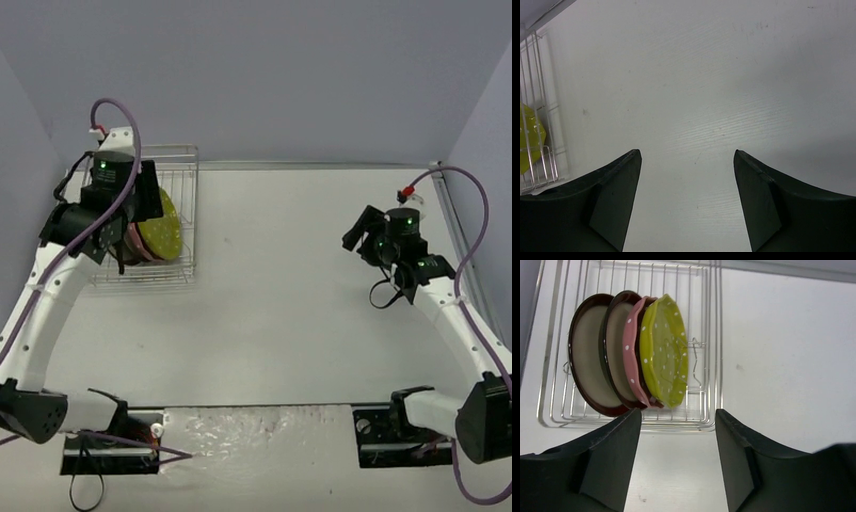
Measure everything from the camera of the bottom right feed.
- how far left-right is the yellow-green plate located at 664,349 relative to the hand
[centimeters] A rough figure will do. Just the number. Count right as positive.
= -3
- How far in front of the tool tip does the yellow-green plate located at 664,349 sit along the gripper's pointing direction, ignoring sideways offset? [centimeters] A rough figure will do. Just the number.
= 20
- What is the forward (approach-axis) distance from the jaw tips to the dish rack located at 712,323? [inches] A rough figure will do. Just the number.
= 14
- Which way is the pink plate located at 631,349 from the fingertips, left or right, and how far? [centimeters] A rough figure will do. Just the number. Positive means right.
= -7
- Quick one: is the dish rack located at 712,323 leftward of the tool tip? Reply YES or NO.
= NO
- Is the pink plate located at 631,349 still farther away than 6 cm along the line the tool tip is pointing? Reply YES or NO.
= YES
